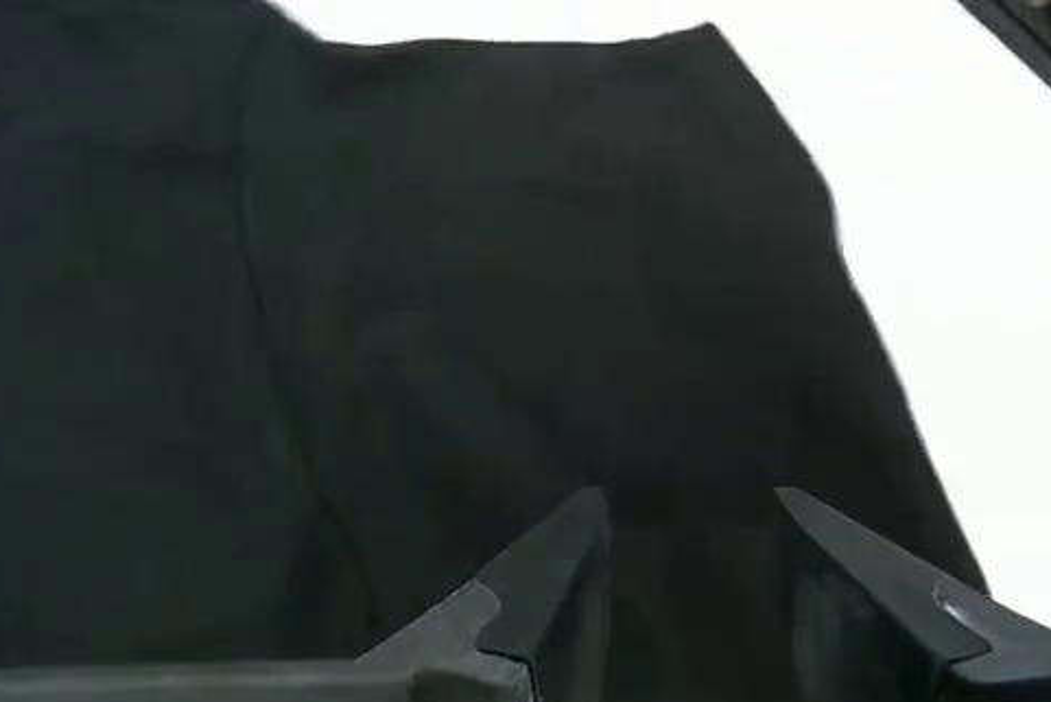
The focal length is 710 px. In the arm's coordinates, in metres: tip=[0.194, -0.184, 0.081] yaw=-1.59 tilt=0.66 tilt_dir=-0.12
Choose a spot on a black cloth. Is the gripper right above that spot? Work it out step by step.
Black cloth: at (357, 294)
Where the gripper would land: (640, 564)
Offset right in the picture ≈ -0.078 m
Offset up in the picture ≈ 0.072 m
Picture right, in the arm's axes = (cos(yaw), sin(yaw)) = (cos(-1.59), sin(-1.59)) = (-0.019, -1.000)
Picture up, in the arm's axes = (-sin(yaw), cos(yaw)) = (1.000, -0.019)
Move = offset right · picture right + offset up · picture up = -0.078 · (-0.019, -1.000) + 0.072 · (1.000, -0.019) = (0.073, 0.077) m
New position = tip + move = (0.194, -0.184) + (0.073, 0.077) = (0.267, -0.107) m
Length of the move = √(0.073² + 0.077²) = 0.106 m
Lined up (within 0.02 m)? 0.106 ≥ 0.02, so no
